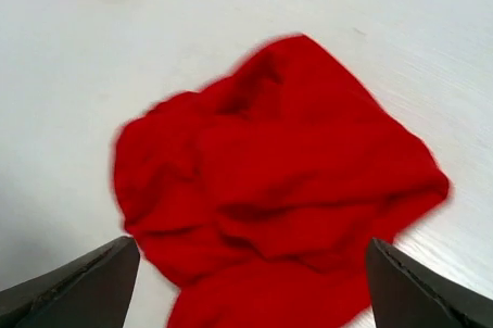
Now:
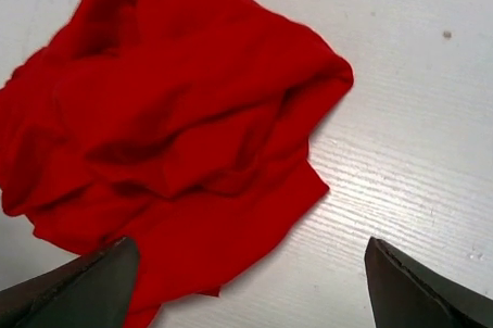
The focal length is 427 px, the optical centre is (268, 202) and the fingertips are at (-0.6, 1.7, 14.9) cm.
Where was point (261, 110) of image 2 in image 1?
[368, 208]
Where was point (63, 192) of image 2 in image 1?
[177, 226]
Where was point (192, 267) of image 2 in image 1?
[267, 324]
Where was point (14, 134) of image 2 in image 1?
[146, 161]
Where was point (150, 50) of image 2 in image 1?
[288, 130]
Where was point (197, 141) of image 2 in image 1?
[307, 220]
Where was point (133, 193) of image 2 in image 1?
[237, 246]
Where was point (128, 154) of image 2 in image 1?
[246, 213]
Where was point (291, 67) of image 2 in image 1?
[402, 176]
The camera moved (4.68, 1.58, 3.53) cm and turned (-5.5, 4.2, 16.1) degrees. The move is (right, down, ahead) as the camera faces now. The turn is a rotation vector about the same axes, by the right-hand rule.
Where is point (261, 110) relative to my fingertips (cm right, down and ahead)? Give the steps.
Match in image 1: (368, 208)
Lens distortion: small
Corrected for the turn = (368, 208) rotated by (5.5, -4.2, -16.1) degrees = (328, 144)
Disparity in x = 328 - 261 = 67 px
Pixels from centre = 328 - 268 = 60 px
Depth = (focal length * move right - pixels from centre * move ahead) / disparity = (427 * 4.68 - 60 * 3.53) / 67 = (1998.36 - 211.8) / 67 = 1786.56 / 67 = 26.7 cm
Right of the camera = (x - centre x) * depth / focal length = (261 - 268) * 26.7 / 427 = -0.4 cm
Down from the camera = (y - centre y) * depth / focal length = (110 - 202) * 26.7 / 427 = -5.8 cm
From the fingertips = (right, down, depth) - fingertips = (-0.4, -5.8, 26.7) - (-0.6, 1.7, 14.9) = (0.2, -7.5, 11.8) cm
Is that point where the fingertips would close? no
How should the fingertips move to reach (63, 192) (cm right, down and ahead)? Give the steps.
Match in image 1: (177, 226)
Lens distortion: small
Corrected for the turn = (177, 226) rotated by (5.5, -4.2, -16.1) degrees = (149, 215)
Disparity in x = 149 - 63 = 86 px
Pixels from centre = 149 - 268 = -119 px
Depth = (focal length * move right - pixels from centre * move ahead) / disparity = (427 * 4.68 - (-119) * 3.53) / 86 = (1998.36 - (-420.07)) / 86 = 2418.43 / 86 = 28.1 cm
Right of the camera = (x - centre x) * depth / focal length = (63 - 268) * 28.1 / 427 = -13.5 cm
Down from the camera = (y - centre y) * depth / focal length = (192 - 202) * 28.1 / 427 = -0.7 cm
From the fingertips = (right, down, depth) - fingertips = (-13.5, -0.7, 28.1) - (-0.6, 1.7, 14.9) = (-12.9, -2.4, 13.2) cm
Is that point where the fingertips would close? no
